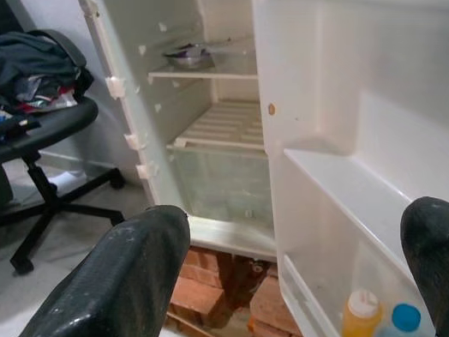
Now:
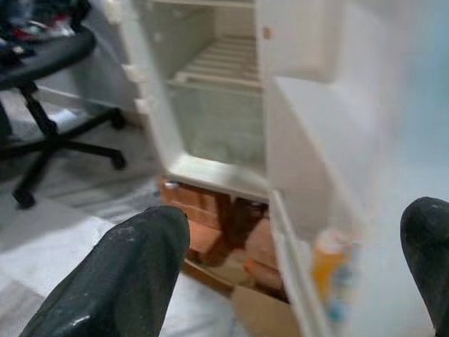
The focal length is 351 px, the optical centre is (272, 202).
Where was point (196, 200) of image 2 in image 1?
[197, 259]
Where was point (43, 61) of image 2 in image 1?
[47, 132]
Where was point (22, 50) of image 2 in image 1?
[28, 123]
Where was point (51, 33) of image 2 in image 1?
[56, 105]
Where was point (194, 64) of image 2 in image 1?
[192, 129]
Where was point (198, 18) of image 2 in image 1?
[195, 87]
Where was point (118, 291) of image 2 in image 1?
on the gripper
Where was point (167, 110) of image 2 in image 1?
[167, 173]
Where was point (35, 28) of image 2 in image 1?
[41, 102]
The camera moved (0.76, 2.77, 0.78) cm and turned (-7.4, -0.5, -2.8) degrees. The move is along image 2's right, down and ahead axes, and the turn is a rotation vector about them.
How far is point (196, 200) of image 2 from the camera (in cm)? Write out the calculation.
Match in image 1: (197, 259)
Lens distortion: small
With the camera's turn undone = (197, 259) rotated by (7.4, 0.5, 2.8) degrees = (200, 210)
Shift in y = 210 - 200 = 10 px
Pixels from centre = 210 - 202 = 8 px
Depth = (focal length * move down - pixels from centre * move ahead) / shift = (351 * 2.77 - 8 * 0.78) / 10 = (972.27 - 6.24) / 10 = 966.03 / 10 = 96.6 cm
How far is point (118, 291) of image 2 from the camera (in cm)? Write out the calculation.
Match in image 1: it moves with the camera, so can't triangulate
Estimated depth ~ 6.1 cm
